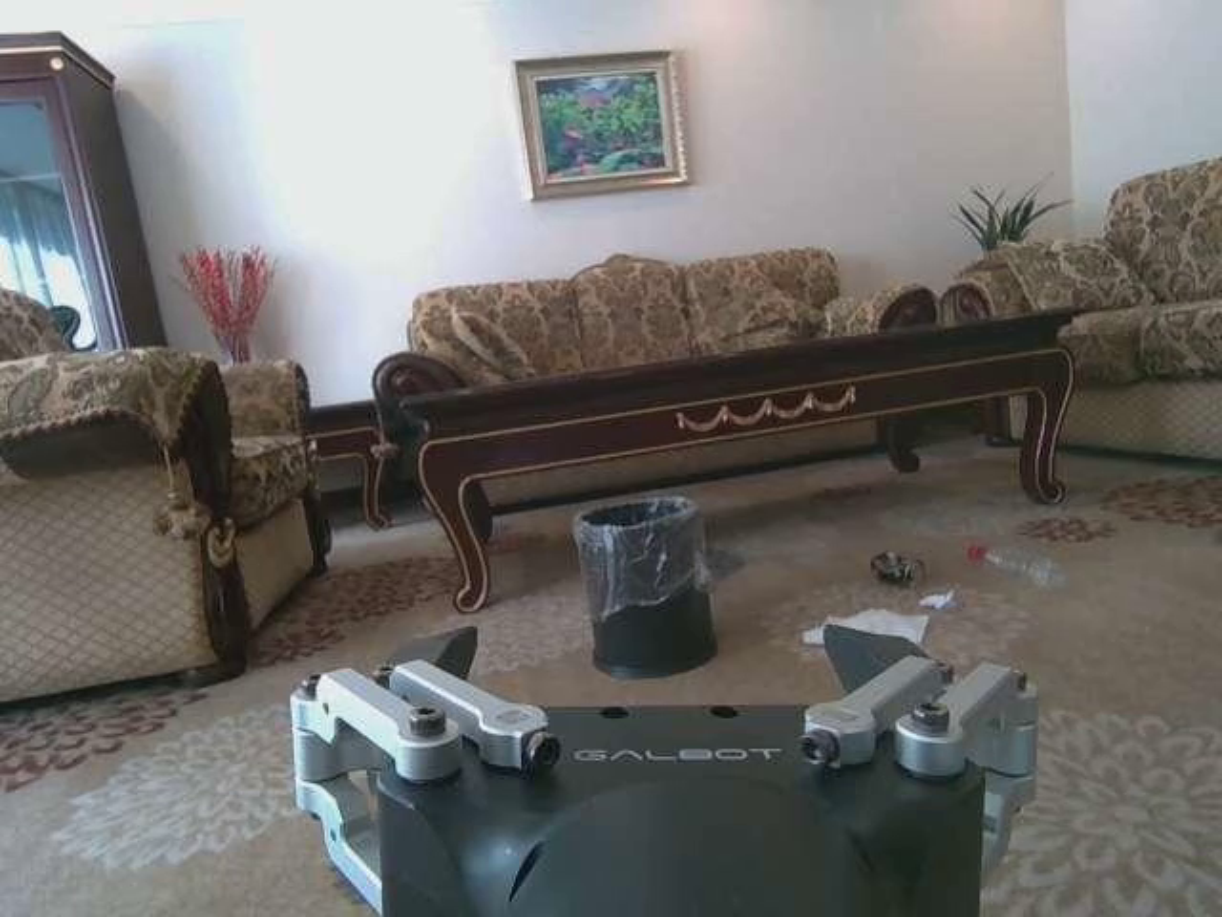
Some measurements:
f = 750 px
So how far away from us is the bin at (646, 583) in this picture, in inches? 48.3
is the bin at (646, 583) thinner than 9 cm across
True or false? false
